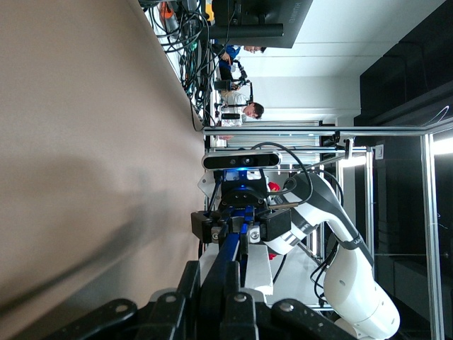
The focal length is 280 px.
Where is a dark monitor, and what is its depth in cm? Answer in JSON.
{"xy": [233, 13], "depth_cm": 88.1}
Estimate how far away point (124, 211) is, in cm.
42.6
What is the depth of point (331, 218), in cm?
56.6
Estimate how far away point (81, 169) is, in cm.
30.9
